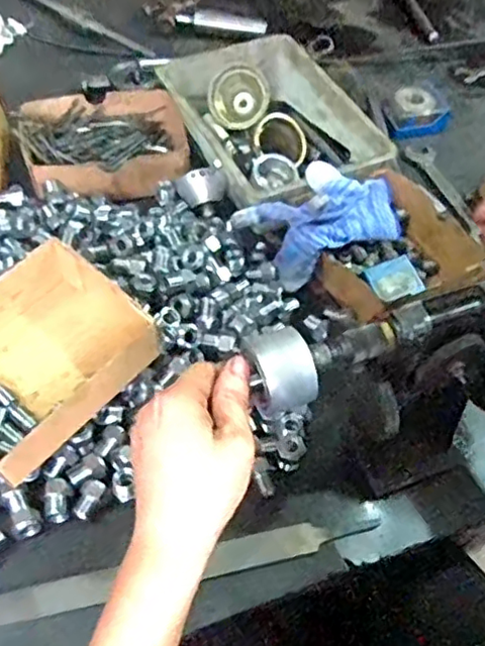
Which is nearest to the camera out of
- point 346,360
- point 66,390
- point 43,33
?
point 346,360

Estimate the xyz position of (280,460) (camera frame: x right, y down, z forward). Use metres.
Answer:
(0.030, 0.111, 0.491)

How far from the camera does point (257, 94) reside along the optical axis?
0.785 meters

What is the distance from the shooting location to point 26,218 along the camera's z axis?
24.53 inches

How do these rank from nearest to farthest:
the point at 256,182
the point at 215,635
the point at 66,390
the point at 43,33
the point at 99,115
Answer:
the point at 66,390 → the point at 215,635 → the point at 256,182 → the point at 99,115 → the point at 43,33

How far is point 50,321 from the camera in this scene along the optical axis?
1.694ft

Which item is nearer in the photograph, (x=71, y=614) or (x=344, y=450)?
(x=71, y=614)

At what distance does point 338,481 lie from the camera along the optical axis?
49.4 cm

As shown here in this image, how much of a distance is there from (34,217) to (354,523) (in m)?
0.416

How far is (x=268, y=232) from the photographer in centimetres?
69.3

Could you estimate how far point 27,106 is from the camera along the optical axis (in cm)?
72.5

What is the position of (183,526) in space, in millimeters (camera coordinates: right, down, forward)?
(-30, 103, 305)

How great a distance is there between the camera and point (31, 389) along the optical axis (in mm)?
487

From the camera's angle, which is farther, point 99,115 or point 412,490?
point 99,115

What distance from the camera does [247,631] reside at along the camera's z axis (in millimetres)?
579

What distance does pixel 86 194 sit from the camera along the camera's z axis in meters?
0.682

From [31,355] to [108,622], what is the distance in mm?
262

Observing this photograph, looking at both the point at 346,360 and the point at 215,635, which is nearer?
the point at 346,360

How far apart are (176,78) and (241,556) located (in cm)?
57.4

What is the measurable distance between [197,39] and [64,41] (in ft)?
0.582

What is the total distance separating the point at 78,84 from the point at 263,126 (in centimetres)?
26.6

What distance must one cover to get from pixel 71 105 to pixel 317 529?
547mm

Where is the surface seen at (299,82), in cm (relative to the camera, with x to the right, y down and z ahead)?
(6.8, -28.0, 79.6)
